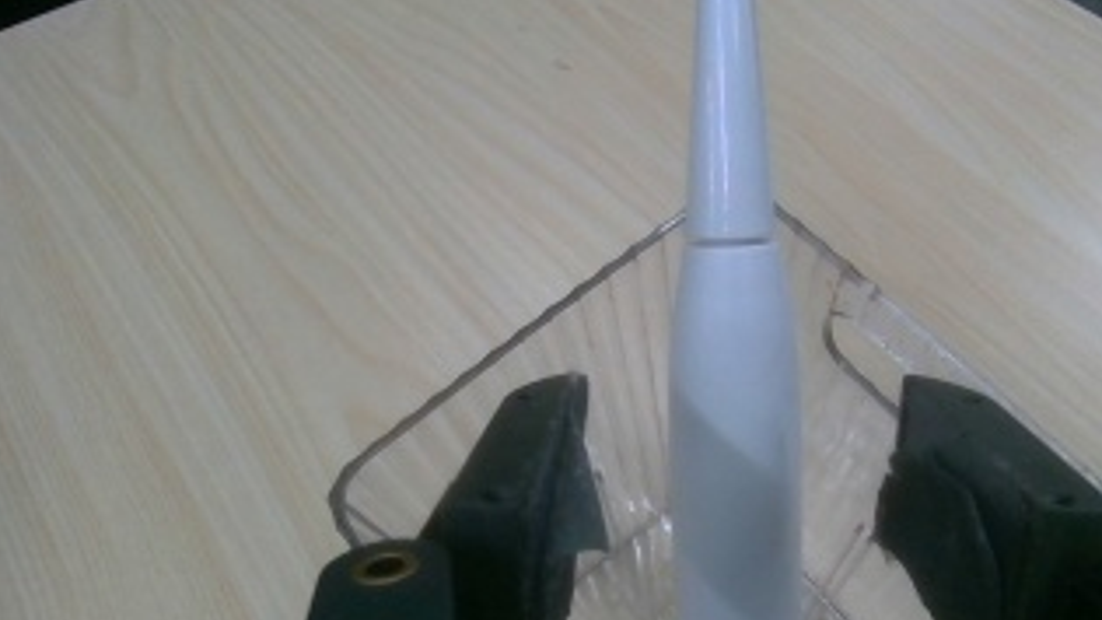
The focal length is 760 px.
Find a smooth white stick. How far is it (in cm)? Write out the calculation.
Location: (736, 373)
Edge pixels: (673, 381), (795, 381)
Size in the image = 795 − 673 = 122 px
True size ≈ 2.1 cm
Depth = focal length × true size ÷ size in the image = 760 × 2.1 ÷ 122 = 13.1 cm
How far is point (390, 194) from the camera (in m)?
0.293
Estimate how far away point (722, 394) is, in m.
0.124
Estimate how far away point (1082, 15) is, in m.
0.347
